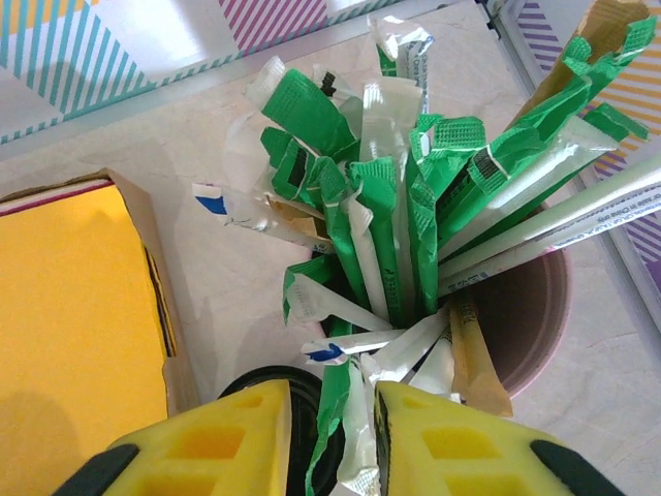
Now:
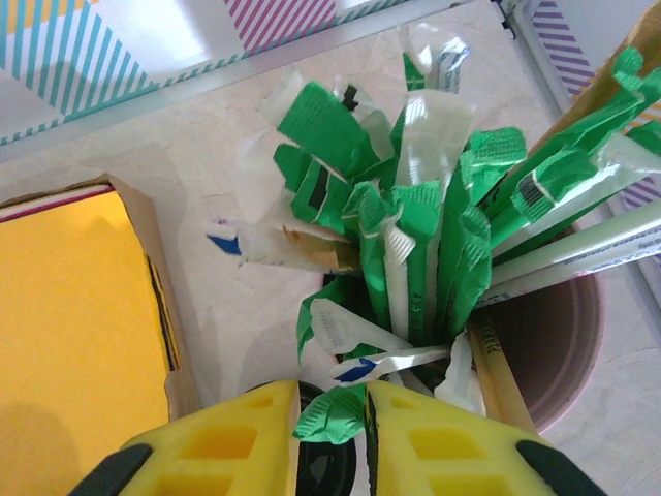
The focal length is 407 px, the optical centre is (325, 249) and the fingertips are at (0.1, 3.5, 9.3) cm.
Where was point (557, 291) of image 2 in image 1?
[532, 270]
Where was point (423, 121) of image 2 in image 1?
[380, 104]
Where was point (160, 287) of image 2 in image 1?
[158, 278]
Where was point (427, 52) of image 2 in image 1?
[392, 40]
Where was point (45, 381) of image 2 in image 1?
[46, 370]
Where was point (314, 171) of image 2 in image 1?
[293, 150]
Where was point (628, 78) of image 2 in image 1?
[576, 63]
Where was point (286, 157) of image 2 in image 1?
[272, 140]
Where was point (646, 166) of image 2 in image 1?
[597, 145]
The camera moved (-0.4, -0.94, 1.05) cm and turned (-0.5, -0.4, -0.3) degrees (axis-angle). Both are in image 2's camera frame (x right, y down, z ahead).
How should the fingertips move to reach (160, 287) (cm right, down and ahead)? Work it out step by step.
Same point in image 1: (158, 278)
Lens distortion: small
Corrected for the turn = (158, 278) rotated by (0.5, 0.4, 0.3) degrees = (161, 273)
Disparity in y = 273 - 287 = -14 px
Pixels from centre = 273 - 249 = 24 px
Depth = (focal length * move down - pixels from centre * move ahead) / disparity = (407 * (-0.94) - 24 * 1.05) / (-14) = (-382.58 - 25.2) / (-14) = -407.78 / (-14) = 29.1 cm
Right of the camera = (x - centre x) * depth / focal length = (160 - 325) * 29.1 / 407 = -11.8 cm
Down from the camera = (y - centre y) * depth / focal length = (287 - 249) * 29.1 / 407 = 2.7 cm
From the fingertips = (right, down, depth) - fingertips = (-11.8, 2.7, 29.1) - (0.1, 3.5, 9.3) = (-11.9, -0.8, 19.8) cm
Would closing now pinch that exact spot? no
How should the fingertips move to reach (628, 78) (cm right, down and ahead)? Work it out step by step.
Same point in image 1: (576, 63)
Lens distortion: small
Corrected for the turn = (576, 63) rotated by (0.5, 0.4, 0.3) degrees = (582, 59)
Disparity in x = 582 - 628 = -46 px
Pixels from centre = 582 - 325 = 257 px
Depth = (focal length * move right - pixels from centre * move ahead) / disparity = (407 * (-0.4) - 257 * 1.05) / (-46) = (-162.8 - 269.85) / (-46) = -432.65 / (-46) = 9.4 cm
Right of the camera = (x - centre x) * depth / focal length = (628 - 325) * 9.4 / 407 = 7.0 cm
Down from the camera = (y - centre y) * depth / focal length = (78 - 249) * 9.4 / 407 = -3.9 cm
From the fingertips = (right, down, depth) - fingertips = (7.0, -3.9, 9.4) - (0.1, 3.5, 9.3) = (6.9, -7.4, 0.1) cm
Would closing now pinch that exact spot? no
